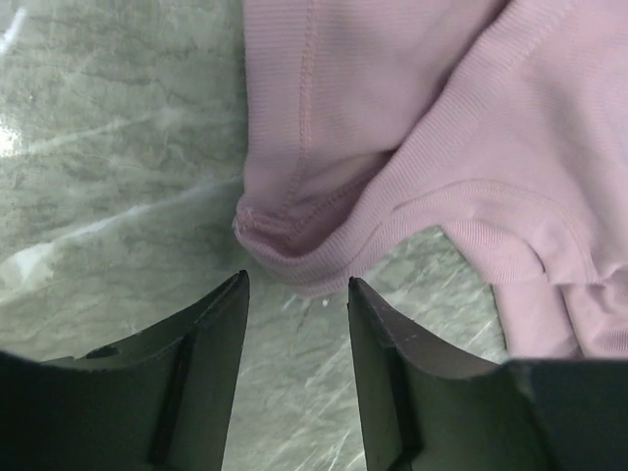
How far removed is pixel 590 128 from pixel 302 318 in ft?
0.495

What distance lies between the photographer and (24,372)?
3.9cm

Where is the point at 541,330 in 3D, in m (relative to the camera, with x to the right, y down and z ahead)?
(0.170, 0.069, 0.283)

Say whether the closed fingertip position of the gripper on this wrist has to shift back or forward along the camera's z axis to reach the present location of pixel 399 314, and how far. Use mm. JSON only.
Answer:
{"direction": "back", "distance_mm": 45}

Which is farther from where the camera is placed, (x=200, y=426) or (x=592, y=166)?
(x=592, y=166)

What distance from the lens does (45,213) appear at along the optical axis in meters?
0.119

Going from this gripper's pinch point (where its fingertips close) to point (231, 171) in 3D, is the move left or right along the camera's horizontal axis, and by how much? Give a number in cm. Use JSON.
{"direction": "left", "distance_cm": 2.3}

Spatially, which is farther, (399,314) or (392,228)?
(392,228)

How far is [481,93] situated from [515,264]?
4.15 inches

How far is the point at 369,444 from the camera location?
0.094 metres

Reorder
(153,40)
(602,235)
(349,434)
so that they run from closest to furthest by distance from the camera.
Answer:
1. (153,40)
2. (602,235)
3. (349,434)

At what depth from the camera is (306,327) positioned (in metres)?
0.194

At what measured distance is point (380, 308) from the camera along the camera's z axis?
4.25 inches

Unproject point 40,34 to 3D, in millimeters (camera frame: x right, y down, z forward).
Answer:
(-70, -53, 98)

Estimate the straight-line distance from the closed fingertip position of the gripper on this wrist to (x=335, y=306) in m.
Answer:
0.052

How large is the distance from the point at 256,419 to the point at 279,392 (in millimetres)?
21

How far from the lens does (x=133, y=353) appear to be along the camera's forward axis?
0.238ft

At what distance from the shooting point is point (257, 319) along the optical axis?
0.178 meters

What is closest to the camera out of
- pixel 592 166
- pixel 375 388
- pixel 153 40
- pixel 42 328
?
pixel 375 388

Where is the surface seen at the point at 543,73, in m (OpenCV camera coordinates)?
(0.088, -0.063, 0.144)

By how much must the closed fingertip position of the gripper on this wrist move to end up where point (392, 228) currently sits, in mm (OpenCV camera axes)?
(40, -22, 14)

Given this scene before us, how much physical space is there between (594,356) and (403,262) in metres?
0.196

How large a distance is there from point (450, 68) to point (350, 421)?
222 mm

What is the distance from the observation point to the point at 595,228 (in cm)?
19.3

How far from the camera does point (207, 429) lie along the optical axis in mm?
94

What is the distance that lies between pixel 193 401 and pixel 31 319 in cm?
8.9
